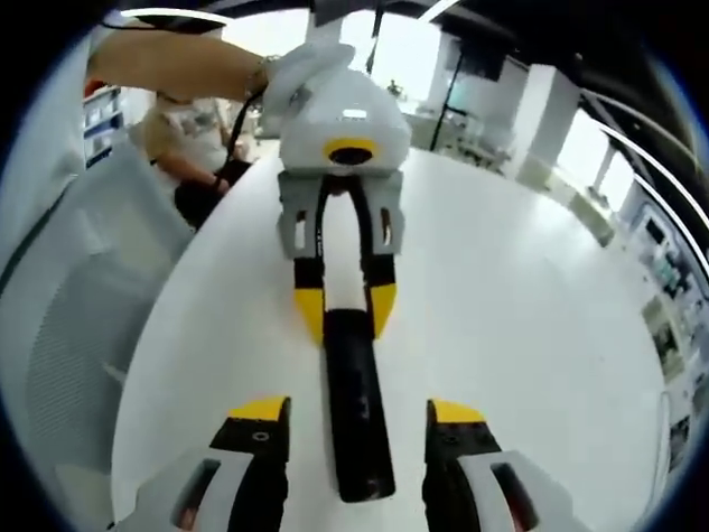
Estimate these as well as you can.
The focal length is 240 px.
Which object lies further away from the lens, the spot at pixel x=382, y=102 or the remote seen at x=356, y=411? I'd go with the remote seen at x=356, y=411.
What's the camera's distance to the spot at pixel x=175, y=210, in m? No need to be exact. It's roughly 0.24m from the lens.
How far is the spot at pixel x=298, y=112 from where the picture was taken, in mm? It's about 99mm away.
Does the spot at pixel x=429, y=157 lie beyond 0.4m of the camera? yep
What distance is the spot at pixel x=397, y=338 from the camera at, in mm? Approximately 202mm.
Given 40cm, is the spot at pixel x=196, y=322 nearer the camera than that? yep
